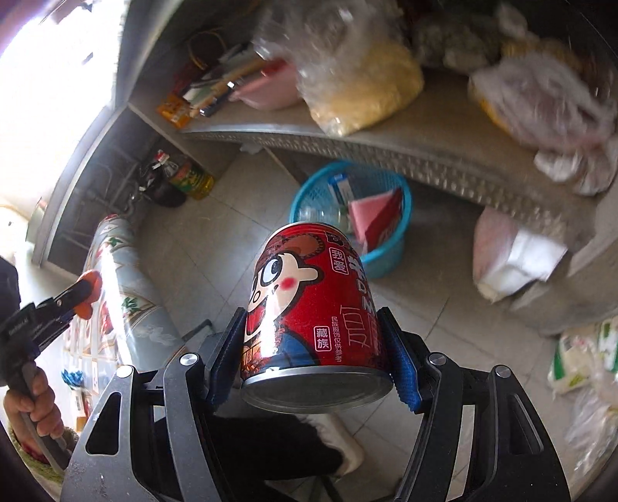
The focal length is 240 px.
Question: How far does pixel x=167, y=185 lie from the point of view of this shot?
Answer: Around 41.9 inches.

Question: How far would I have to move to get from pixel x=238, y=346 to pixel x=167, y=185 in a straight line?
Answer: Around 51.3 inches.

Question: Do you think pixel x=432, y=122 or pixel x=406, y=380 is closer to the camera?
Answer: Pixel x=406, y=380.

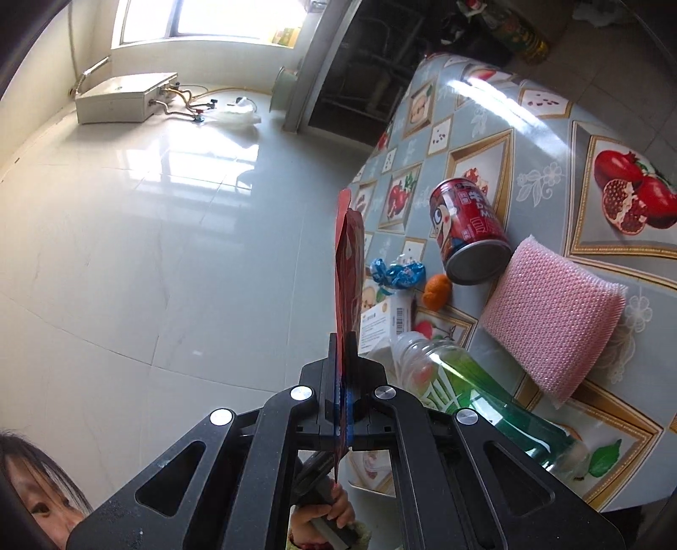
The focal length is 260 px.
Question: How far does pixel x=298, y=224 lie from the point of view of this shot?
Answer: Around 30.6 inches.

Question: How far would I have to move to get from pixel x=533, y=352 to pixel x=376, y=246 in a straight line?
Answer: Around 16.1 inches.

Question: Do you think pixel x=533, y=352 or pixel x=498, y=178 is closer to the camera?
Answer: Pixel x=533, y=352.

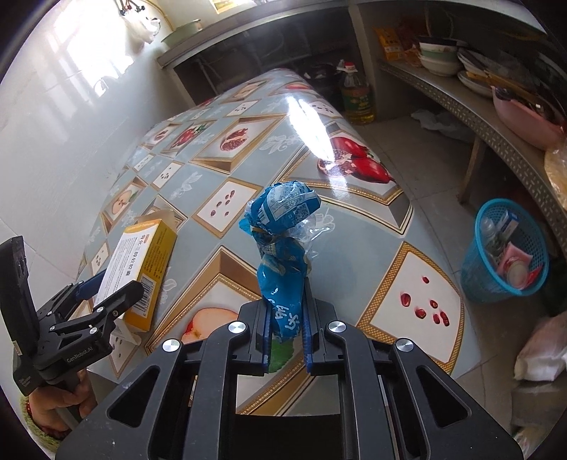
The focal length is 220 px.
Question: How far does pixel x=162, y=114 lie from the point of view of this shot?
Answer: Around 30.7 inches.

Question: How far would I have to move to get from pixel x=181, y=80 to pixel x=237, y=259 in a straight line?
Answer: Around 50.6 inches.

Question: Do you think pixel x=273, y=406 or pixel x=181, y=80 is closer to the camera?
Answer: Pixel x=273, y=406.

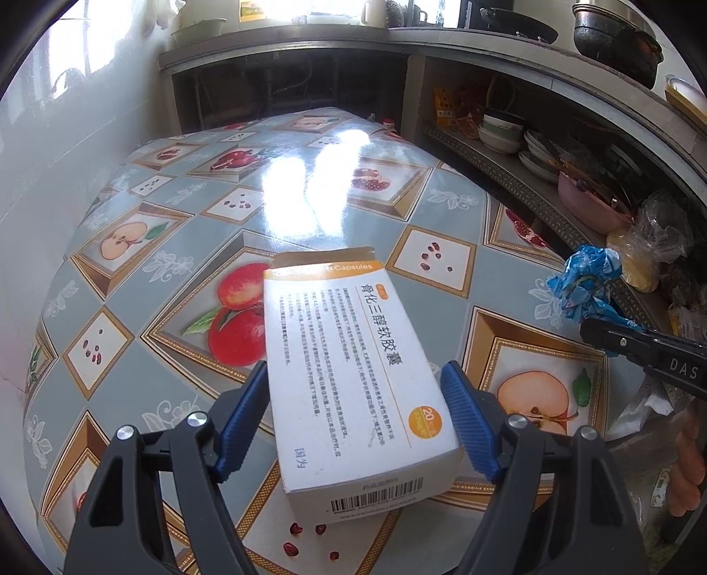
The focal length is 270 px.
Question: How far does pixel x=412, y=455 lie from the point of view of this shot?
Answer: Around 3.3 inches.

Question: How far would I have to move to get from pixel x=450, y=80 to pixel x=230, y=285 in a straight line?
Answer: Around 45.6 inches.

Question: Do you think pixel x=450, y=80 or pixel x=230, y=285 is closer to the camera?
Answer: Pixel x=230, y=285.

